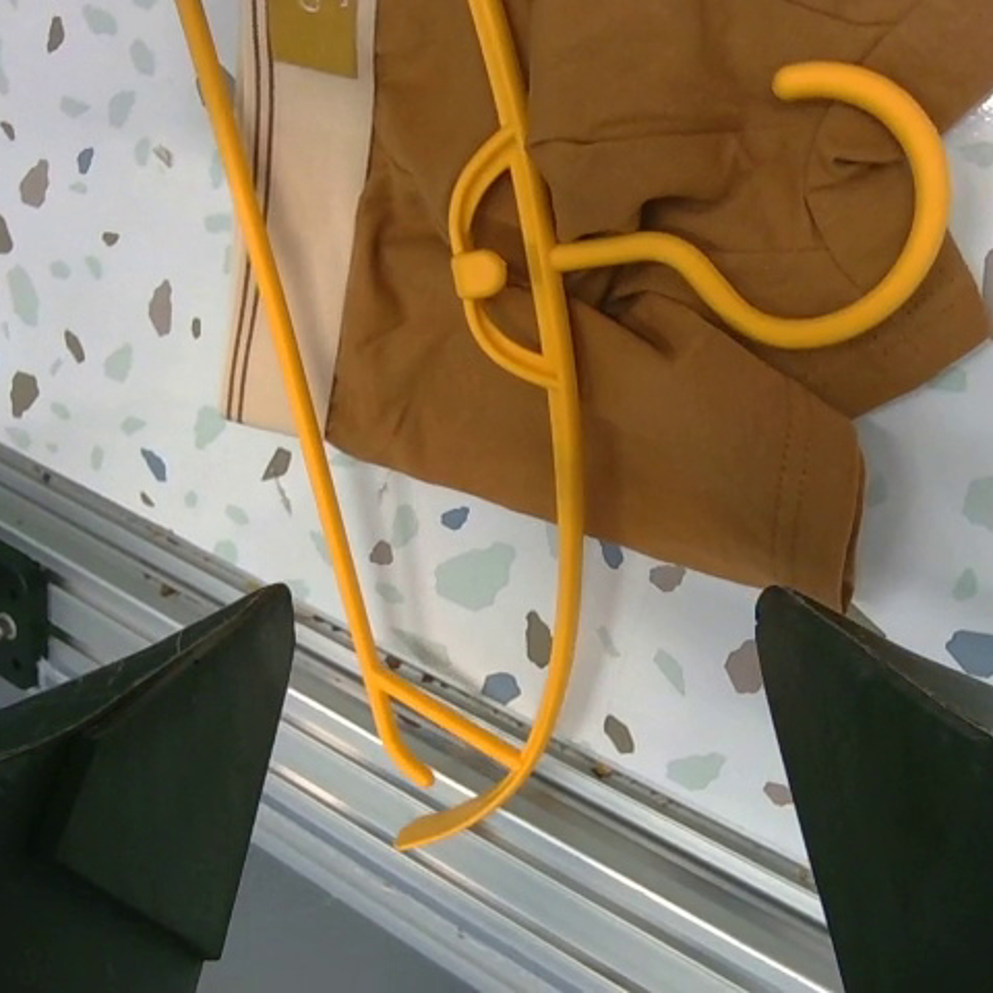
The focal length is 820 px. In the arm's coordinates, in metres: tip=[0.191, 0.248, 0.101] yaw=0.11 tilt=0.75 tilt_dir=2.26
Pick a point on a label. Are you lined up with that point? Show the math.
Label: pixel (315, 32)
Where the gripper would land if lowered vertically: (657, 510)
Error right in the picture: about -0.093 m
Error up in the picture: about 0.122 m
Picture right, in the arm's axes = (cos(yaw), sin(yaw)) = (cos(0.11), sin(0.11)) = (0.994, 0.110)
Picture up, in the arm's axes = (-sin(yaw), cos(yaw)) = (-0.110, 0.994)
Move = error right * picture right + error up * picture up = -0.093 * (0.994, 0.110) + 0.122 * (-0.110, 0.994) = (-0.106, 0.111) m
Goal = tip + move = (0.191, 0.248) + (-0.106, 0.111) = (0.085, 0.359) m
Length of the move = sqrt((-0.106)^2 + 0.111^2) = 0.153 m
Lined up (within 0.02 m)? 0.153 >= 0.02, so no
